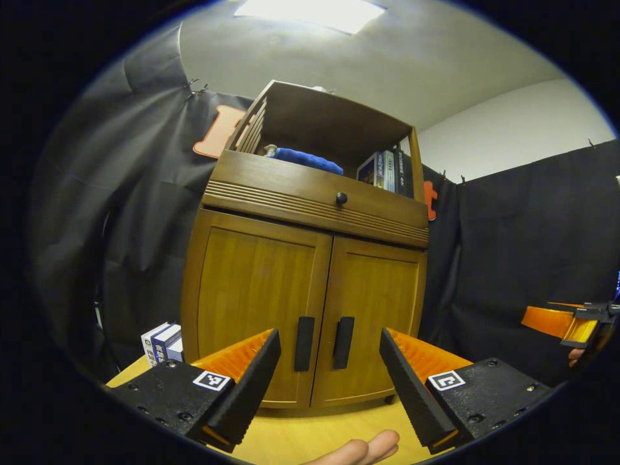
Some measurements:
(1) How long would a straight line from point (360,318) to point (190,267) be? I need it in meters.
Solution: 0.355
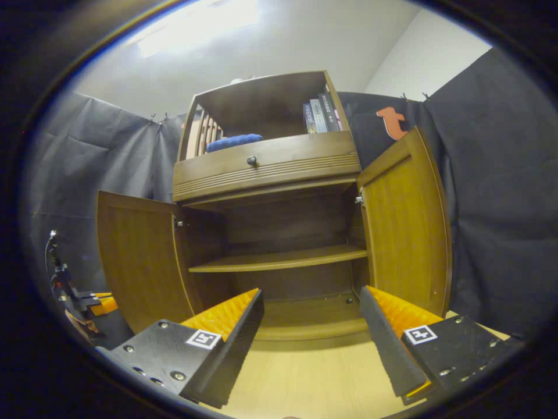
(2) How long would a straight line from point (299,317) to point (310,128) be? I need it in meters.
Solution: 0.835
